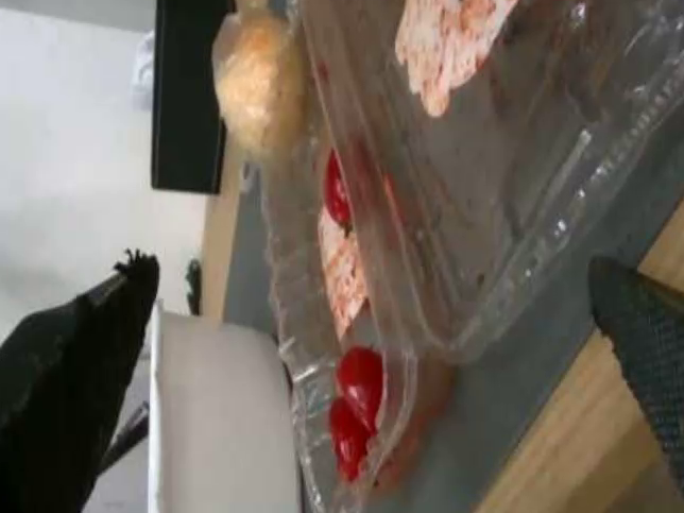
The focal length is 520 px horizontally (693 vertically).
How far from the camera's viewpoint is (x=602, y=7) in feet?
0.43

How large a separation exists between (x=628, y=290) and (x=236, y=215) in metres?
0.52

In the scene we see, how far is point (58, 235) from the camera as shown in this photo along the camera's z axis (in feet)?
2.83

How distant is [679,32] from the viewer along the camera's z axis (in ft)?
0.37

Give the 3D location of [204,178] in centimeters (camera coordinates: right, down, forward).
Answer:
(-20.0, -8.4, 74.5)

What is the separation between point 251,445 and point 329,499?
116mm

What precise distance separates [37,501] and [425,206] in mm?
149

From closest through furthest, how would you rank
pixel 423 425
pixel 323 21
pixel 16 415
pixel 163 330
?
pixel 16 415
pixel 423 425
pixel 323 21
pixel 163 330

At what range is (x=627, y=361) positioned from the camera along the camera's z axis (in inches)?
4.26

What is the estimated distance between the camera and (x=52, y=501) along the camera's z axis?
8.2cm

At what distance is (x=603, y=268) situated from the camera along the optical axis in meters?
0.12

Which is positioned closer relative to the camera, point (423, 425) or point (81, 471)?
point (81, 471)

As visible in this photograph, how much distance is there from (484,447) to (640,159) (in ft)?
0.29

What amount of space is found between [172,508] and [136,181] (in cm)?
65.2

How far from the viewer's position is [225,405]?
0.33m

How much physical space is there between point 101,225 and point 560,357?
87.4cm

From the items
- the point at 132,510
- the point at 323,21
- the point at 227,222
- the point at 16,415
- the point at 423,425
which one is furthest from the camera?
the point at 132,510

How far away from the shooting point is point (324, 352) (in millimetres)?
245

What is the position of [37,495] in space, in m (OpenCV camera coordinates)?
(-0.048, 0.028, 0.079)

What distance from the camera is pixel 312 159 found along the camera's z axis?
0.33 meters

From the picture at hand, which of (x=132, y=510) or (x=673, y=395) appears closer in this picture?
(x=673, y=395)

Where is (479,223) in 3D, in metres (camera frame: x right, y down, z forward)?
(0.046, -0.008, 0.173)

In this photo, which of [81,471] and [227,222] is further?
[227,222]
